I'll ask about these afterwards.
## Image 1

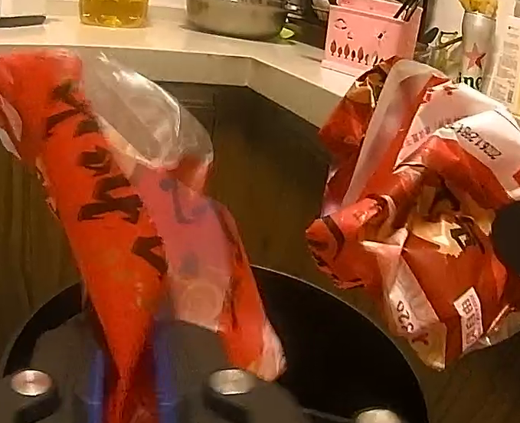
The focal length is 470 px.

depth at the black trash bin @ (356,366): 30.1 centimeters
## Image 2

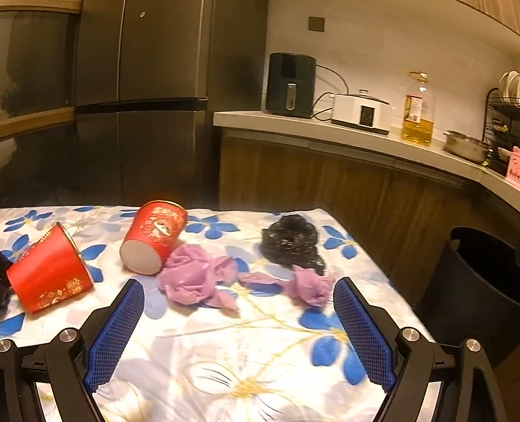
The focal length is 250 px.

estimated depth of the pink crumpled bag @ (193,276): 24.3 centimeters
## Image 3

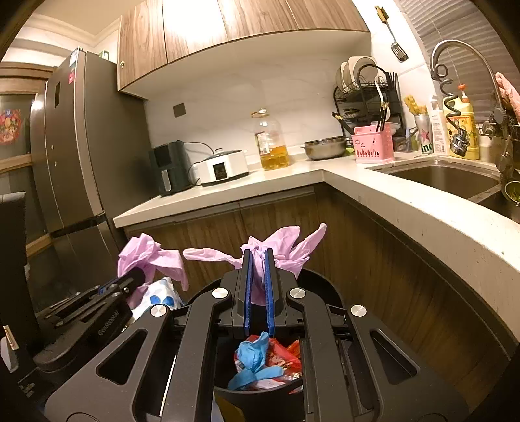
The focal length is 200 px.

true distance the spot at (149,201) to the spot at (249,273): 119.6 centimeters
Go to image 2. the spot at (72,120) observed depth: 94.5 centimeters
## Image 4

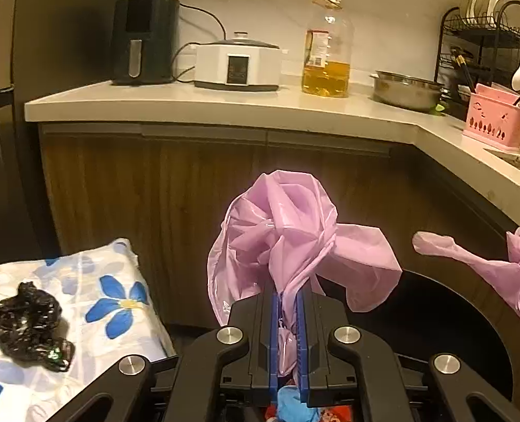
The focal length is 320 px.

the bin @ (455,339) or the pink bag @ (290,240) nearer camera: the pink bag
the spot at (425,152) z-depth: 60.2 centimeters
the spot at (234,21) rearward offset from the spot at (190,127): 35.3 centimeters
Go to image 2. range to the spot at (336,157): 80.2 centimeters
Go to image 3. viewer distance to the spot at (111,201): 80.3 centimeters
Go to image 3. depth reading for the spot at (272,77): 110.4 centimeters
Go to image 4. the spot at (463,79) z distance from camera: 100.6 centimeters
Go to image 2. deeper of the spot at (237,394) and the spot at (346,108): the spot at (346,108)
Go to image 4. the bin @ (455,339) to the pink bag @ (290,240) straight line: 26.3 centimeters
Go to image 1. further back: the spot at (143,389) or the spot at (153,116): the spot at (153,116)
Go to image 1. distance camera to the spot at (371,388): 28.6 centimeters
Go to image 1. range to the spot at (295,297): 32.6 centimeters
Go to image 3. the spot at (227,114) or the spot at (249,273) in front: the spot at (249,273)
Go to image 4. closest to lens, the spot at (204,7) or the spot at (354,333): the spot at (354,333)
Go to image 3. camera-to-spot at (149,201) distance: 109.0 centimeters
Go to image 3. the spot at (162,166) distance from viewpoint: 104.4 centimeters
